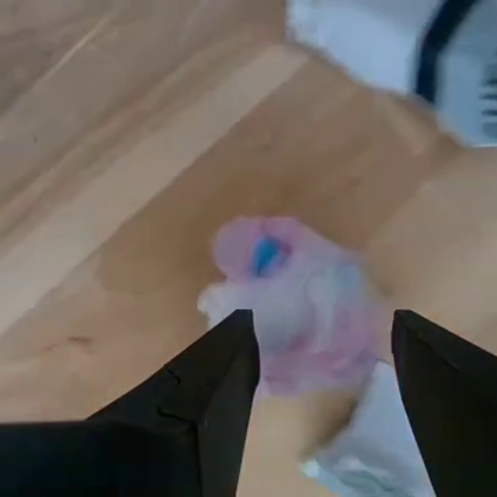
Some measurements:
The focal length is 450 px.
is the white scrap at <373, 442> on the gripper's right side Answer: Yes.
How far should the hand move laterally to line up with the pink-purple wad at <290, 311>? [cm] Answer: left 0.9
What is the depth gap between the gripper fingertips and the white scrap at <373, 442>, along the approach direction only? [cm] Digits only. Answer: 3.2
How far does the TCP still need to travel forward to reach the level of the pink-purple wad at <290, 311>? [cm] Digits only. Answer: 1.1
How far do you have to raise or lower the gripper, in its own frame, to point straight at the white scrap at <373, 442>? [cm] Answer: down 6.4
